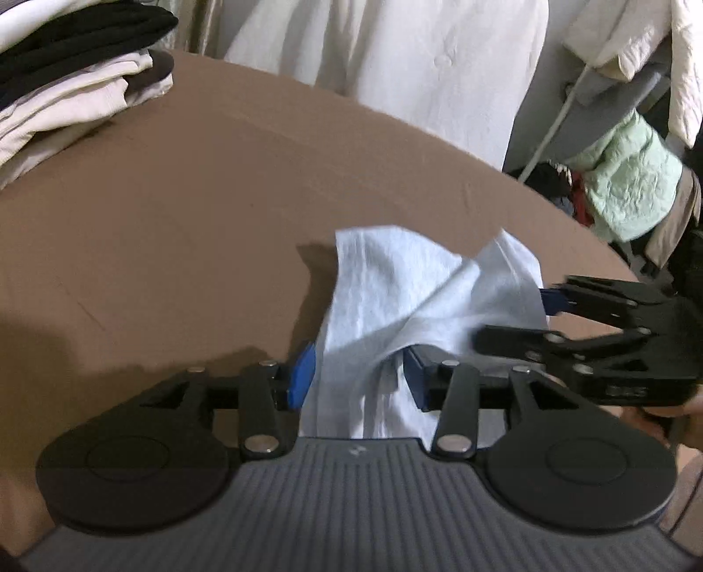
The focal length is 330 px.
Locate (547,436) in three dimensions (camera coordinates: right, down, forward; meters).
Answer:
(0.042, 0.032, 0.058)

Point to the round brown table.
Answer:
(185, 229)

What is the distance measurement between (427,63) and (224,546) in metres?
0.94

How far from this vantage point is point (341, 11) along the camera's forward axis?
0.61 metres

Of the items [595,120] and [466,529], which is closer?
[466,529]

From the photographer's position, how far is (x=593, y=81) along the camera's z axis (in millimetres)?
720

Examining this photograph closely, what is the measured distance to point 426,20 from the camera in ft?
2.04

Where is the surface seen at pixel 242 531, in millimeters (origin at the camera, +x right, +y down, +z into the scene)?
(-18, 38, 39)

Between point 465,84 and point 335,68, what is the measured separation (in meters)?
0.36

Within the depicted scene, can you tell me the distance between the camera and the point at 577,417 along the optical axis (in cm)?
6.2

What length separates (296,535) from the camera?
1.57 inches

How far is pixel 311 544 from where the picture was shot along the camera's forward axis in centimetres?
3.8

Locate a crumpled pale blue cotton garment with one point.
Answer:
(422,308)

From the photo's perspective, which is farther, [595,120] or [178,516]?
[595,120]

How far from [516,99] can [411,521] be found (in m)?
1.07

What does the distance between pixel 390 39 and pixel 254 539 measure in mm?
900

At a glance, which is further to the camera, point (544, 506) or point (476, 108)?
point (476, 108)

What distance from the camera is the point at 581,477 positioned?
4.5 centimetres

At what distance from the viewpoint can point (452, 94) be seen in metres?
0.76
